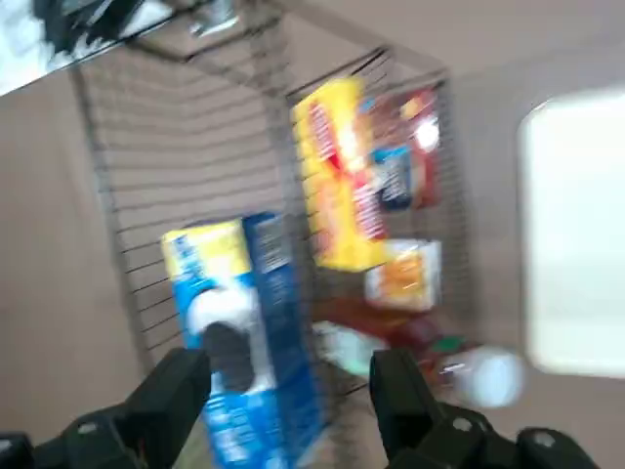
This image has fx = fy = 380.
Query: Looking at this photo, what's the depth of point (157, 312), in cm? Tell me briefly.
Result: The distance between the lens and point (157, 312) is 84.3 cm.
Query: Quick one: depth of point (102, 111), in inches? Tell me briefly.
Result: Point (102, 111) appears at a camera distance of 31.4 in.
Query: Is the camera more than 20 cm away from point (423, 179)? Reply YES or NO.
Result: YES
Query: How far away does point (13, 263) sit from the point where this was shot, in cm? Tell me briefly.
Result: In this image, the depth of point (13, 263) is roughly 102.6 cm.
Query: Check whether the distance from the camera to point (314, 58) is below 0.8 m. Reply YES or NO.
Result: YES
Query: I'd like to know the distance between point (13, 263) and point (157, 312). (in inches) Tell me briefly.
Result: The straight-line distance between point (13, 263) and point (157, 312) is 20.4 in.
